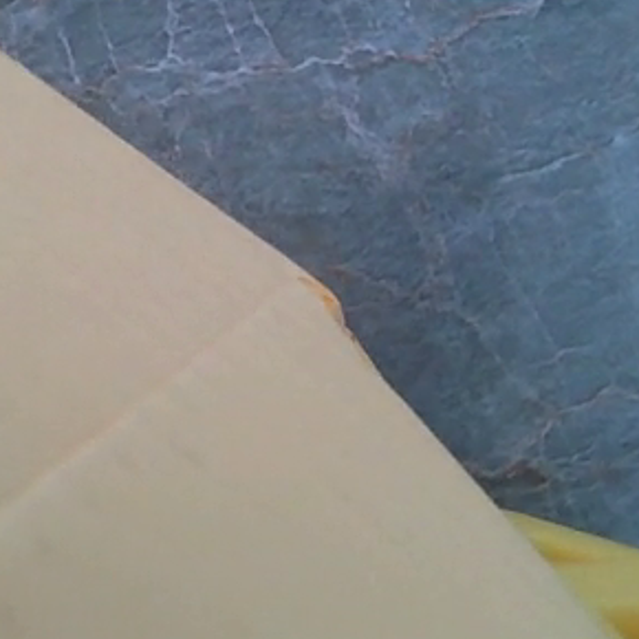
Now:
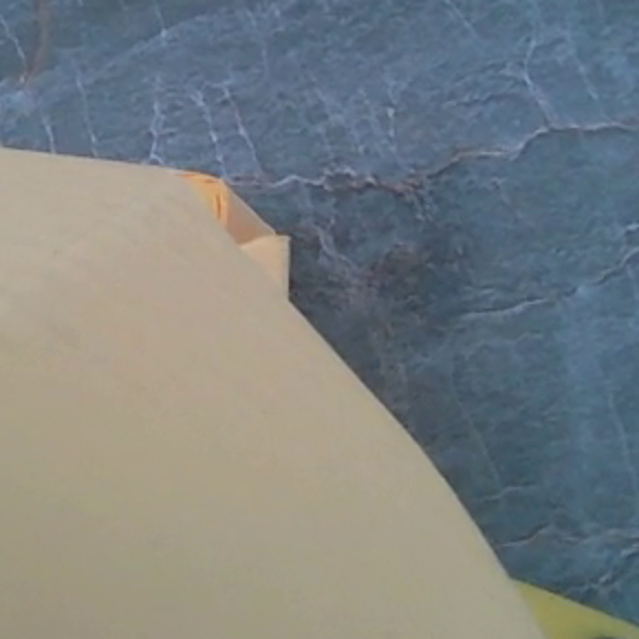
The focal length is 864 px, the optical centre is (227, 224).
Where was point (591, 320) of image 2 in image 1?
[632, 169]
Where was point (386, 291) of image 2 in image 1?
[418, 163]
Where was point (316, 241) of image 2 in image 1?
[341, 120]
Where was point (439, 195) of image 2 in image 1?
[462, 60]
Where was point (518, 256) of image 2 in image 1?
[550, 112]
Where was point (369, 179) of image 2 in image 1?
[389, 53]
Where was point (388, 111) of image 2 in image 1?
out of view
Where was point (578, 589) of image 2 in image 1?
out of view
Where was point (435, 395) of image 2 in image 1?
[478, 263]
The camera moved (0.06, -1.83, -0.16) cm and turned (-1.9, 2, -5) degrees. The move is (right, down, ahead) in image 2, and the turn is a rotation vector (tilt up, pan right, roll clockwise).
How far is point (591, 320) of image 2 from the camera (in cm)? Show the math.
Same point in image 1: (632, 169)
Lens distortion: small
Corrected for the turn = (632, 169) rotated by (1.9, -2, 5) degrees = (601, 175)
Shift in y = 175 − 320 = -145 px
Pixels from centre = 175 − 224 = -49 px
Depth = (focal length × move down − pixels from centre × move ahead) / shift = (864 × (-1.83) − (-49) × (-0.16)) / (-145) = (-1581.12 − 7.84) / (-145) = -1588.96 / (-145) = 11.0 cm
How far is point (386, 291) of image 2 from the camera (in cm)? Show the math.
Same point in image 1: (418, 163)
Lens distortion: small
Corrected for the turn = (418, 163) rotated by (1.9, -2, 5) degrees = (393, 150)
Shift in y = 150 − 291 = -141 px
Pixels from centre = 150 − 224 = -74 px
Depth = (focal length × move down − pixels from centre × move ahead) / shift = (864 × (-1.83) − (-74) × (-0.16)) / (-141) = (-1581.12 − 11.84) / (-141) = -1592.96 / (-141) = 11.3 cm
